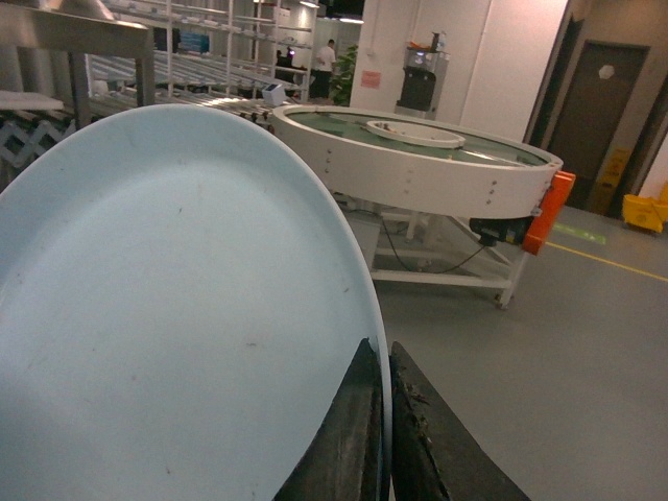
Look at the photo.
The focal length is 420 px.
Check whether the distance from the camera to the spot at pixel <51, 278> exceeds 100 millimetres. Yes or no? yes
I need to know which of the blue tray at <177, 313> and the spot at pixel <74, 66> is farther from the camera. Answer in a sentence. That would be the spot at pixel <74, 66>.
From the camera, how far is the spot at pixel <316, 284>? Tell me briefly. Roughly 113 millimetres from the viewpoint.
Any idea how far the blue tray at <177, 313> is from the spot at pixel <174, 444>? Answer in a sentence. They're about 38 millimetres apart.
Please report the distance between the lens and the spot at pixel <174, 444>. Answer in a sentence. It's about 121 millimetres away.
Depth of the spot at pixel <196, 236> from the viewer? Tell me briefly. Looks like 132 millimetres.
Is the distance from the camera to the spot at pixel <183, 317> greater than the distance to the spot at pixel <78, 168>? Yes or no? no
